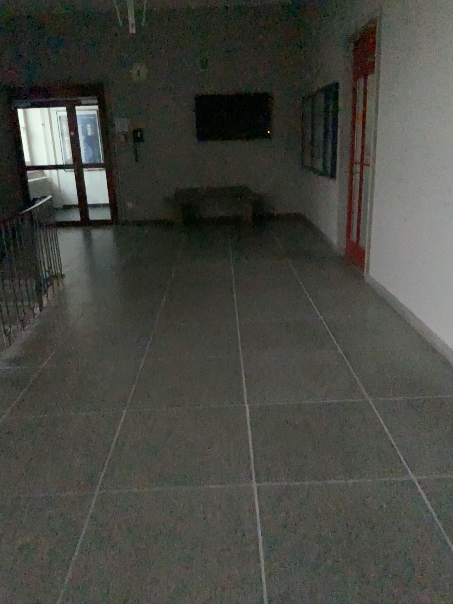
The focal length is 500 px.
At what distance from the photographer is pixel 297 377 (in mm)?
3115

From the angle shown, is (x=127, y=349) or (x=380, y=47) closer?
(x=127, y=349)

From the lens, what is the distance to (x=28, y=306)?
4.17 m

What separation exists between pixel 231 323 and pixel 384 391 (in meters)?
1.48

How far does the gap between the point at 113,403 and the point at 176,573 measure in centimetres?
130

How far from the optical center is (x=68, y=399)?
2996 millimetres

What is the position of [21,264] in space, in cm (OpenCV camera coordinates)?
(-169, -26, 416)

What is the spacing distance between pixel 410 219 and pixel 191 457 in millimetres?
2544

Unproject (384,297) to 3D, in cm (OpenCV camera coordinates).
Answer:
(141, 2, 445)

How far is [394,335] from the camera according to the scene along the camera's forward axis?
3.67m

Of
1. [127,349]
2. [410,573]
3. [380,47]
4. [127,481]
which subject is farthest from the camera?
[380,47]

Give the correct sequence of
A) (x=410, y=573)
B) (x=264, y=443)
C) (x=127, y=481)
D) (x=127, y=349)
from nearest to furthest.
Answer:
1. (x=410, y=573)
2. (x=127, y=481)
3. (x=264, y=443)
4. (x=127, y=349)

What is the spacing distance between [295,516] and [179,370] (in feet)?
4.83

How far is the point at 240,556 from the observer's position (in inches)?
71.4

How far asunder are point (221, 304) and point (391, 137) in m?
2.03

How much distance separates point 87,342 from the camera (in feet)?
12.5

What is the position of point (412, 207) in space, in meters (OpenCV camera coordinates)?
(1.42, -0.66, 3.81)

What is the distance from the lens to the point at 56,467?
237 centimetres

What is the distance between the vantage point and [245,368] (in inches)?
129

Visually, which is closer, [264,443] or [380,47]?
[264,443]

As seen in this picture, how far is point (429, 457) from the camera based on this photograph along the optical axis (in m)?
2.31

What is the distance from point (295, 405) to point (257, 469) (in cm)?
60

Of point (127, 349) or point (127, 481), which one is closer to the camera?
point (127, 481)
